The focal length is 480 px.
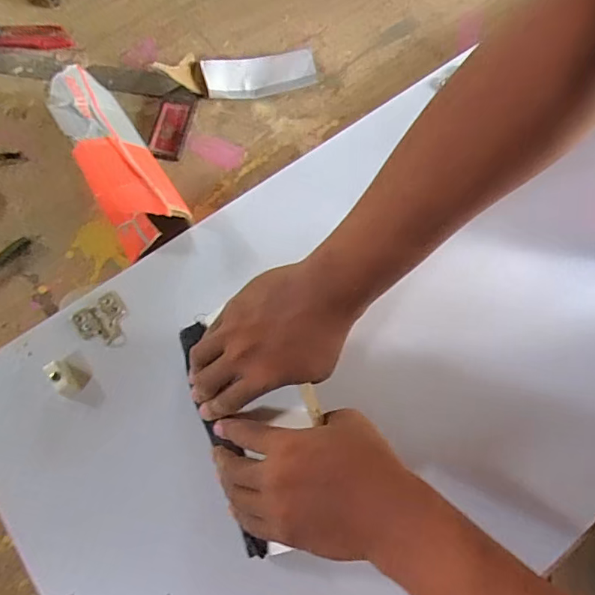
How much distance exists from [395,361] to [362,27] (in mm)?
474

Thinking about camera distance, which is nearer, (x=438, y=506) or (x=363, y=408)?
(x=438, y=506)

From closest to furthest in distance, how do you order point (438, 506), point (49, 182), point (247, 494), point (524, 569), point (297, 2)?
point (524, 569) → point (438, 506) → point (247, 494) → point (49, 182) → point (297, 2)

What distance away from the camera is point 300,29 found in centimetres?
65.8

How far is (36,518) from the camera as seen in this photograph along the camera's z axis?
0.422 meters

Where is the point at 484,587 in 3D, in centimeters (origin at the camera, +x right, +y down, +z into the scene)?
(10.8, 16.7, 27.5)

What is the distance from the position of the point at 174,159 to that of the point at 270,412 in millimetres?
345

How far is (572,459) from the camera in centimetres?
45.3

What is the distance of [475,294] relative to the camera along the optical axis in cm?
49.5

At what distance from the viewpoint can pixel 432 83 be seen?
0.584m

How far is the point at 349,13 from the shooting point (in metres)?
0.666

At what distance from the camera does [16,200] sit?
56.5cm

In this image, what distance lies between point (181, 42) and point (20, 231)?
0.333m

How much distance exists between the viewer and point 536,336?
0.489 m

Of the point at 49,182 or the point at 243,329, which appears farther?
the point at 49,182

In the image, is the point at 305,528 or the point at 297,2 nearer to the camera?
the point at 305,528

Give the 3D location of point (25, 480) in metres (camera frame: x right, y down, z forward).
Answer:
(-0.248, 0.167, 0.434)

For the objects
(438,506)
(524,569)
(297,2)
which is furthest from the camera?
(297,2)

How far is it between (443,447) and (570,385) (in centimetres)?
14.6

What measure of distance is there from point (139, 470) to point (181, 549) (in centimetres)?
8.1

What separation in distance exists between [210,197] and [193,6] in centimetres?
31.3

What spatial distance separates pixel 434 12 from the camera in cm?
66.4

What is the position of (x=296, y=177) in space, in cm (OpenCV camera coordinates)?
(-0.1, -13.4, 53.5)
